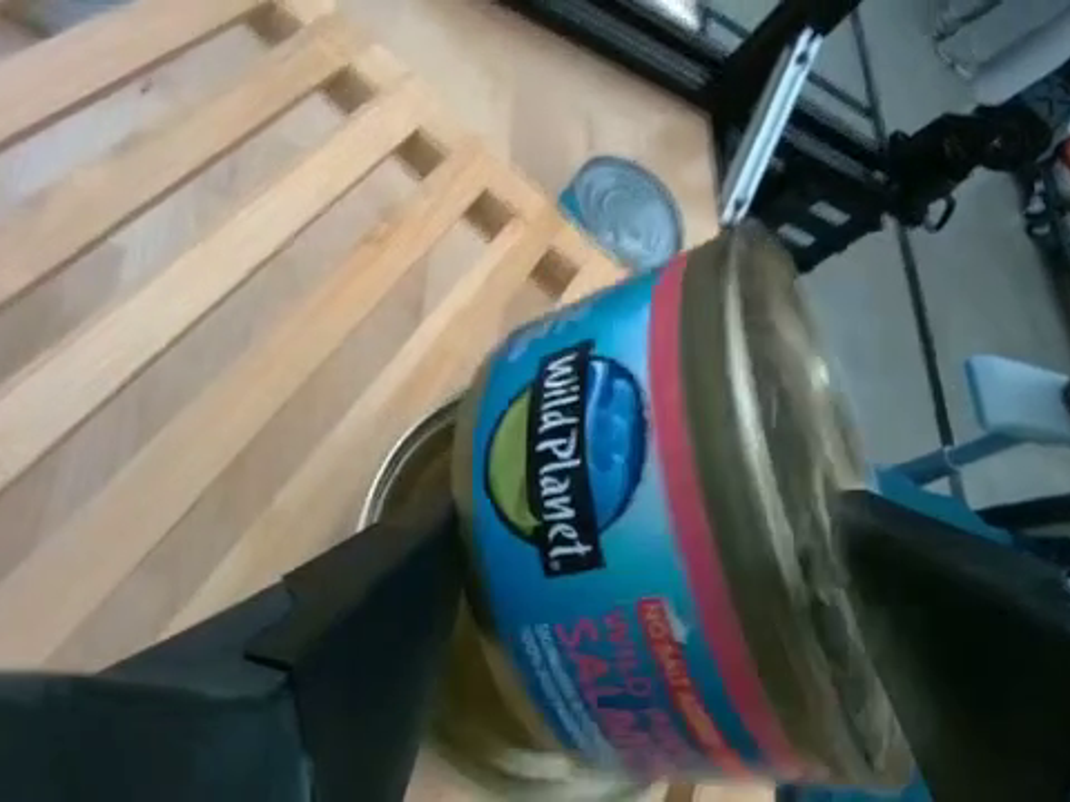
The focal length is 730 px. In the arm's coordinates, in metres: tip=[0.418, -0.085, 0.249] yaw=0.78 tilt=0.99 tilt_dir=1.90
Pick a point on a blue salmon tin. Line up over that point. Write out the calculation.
Blue salmon tin: pixel (645, 524)
Going straight down, the gripper lands at: (436, 632)
Error right in the image ≈ -0.016 m (measured in the arm's xy plane; from this camera angle, the point appears right of the landing spot)
Error up in the image ≈ -0.007 m (measured in the arm's xy plane; from this camera angle, the point appears above the landing spot)
Image right, in the arm's axes = (cos(yaw), sin(yaw)) = (cos(0.78), sin(0.78)) = (0.711, 0.703)
Image up, in the arm's axes = (-sin(yaw), cos(yaw)) = (-0.703, 0.711)
Move = error right · image right + error up · image up = -0.016 · (0.711, 0.703) + (-0.007) · (-0.703, 0.711) = (-0.006, -0.016) m
Goal = tip + move = (0.418, -0.085) + (-0.006, -0.016) = (0.412, -0.101) m
Length of the move = √((-0.006)² + (-0.016)²) = 0.017 m
Already lined up (within 0.02 m)? 0.017 < 0.02, so yes
